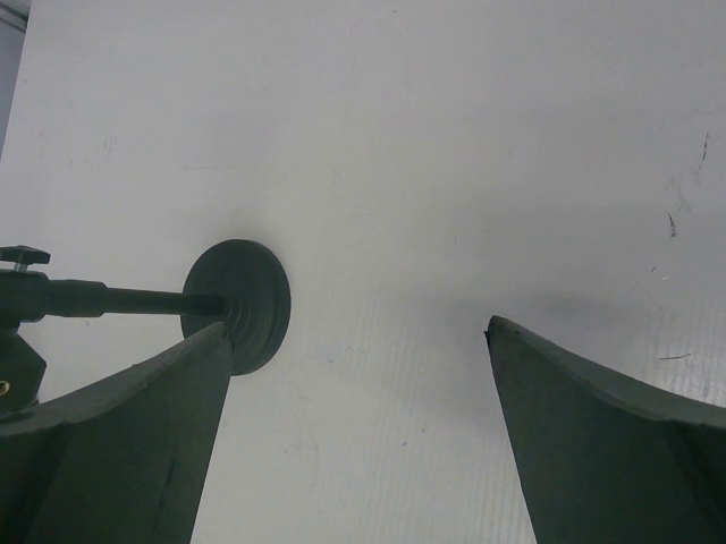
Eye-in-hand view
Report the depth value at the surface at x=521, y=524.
Somewhere near 25 centimetres.
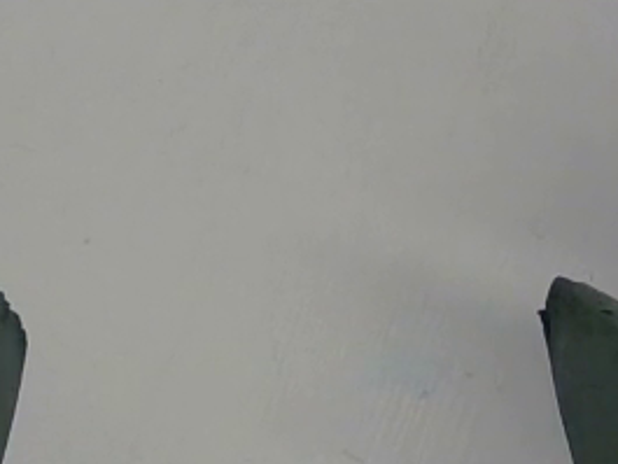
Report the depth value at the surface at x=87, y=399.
Somewhere near 41 centimetres.
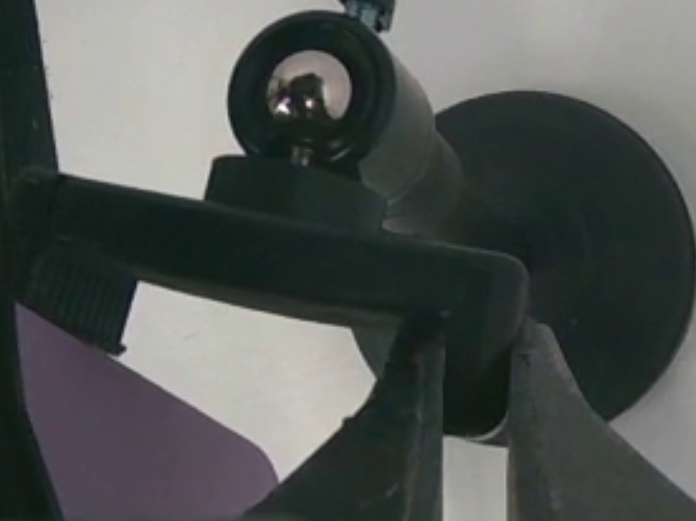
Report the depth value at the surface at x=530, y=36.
Somewhere near 33 centimetres.
